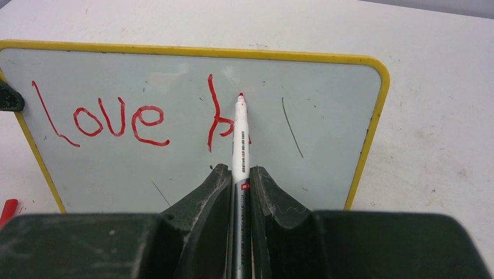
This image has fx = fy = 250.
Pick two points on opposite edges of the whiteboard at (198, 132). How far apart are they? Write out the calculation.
Physical span ≈ 29.6 cm
Edges: (21, 125), (371, 139)
Span in pixels = sqrt((371 - 21)^2 + (139 - 125)^2) = 350 px
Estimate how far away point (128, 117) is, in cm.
20.9
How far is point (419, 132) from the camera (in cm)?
37.2
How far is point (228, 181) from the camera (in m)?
0.114
